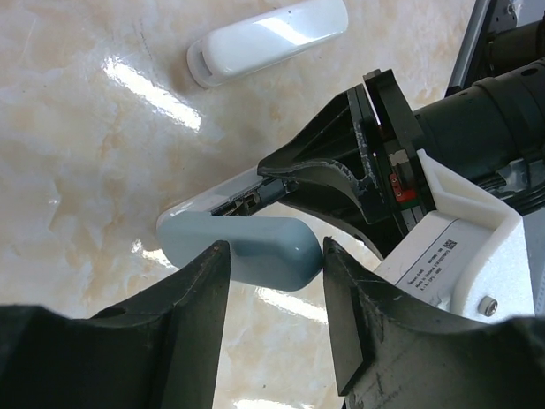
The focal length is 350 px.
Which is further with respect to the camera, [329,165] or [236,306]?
[236,306]

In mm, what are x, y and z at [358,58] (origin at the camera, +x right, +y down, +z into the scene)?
(80, -137, 322)

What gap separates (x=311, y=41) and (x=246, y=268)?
15.6cm

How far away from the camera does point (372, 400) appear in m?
0.07

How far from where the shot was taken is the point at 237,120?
24.9cm

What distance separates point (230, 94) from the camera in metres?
0.24

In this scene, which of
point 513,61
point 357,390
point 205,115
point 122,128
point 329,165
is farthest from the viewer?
point 513,61

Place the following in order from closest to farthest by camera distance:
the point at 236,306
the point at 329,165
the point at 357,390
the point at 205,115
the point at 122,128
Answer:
the point at 357,390 → the point at 329,165 → the point at 122,128 → the point at 205,115 → the point at 236,306

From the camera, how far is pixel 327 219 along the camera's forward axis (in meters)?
0.22

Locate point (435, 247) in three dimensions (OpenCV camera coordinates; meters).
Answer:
(0.049, 0.013, 0.104)

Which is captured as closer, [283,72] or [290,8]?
[290,8]

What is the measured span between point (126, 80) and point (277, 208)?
0.458 feet

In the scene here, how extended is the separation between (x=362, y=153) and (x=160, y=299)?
0.341 feet

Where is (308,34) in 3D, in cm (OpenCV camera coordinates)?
(2.3, -10.9, 21.9)

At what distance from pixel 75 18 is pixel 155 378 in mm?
198

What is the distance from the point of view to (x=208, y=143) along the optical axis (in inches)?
9.31

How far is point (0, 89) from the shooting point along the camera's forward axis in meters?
0.17

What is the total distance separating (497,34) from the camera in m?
0.45

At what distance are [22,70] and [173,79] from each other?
79mm

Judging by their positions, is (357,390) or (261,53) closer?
(357,390)

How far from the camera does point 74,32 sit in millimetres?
184

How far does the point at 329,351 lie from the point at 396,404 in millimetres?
283

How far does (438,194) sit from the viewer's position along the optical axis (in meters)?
0.12
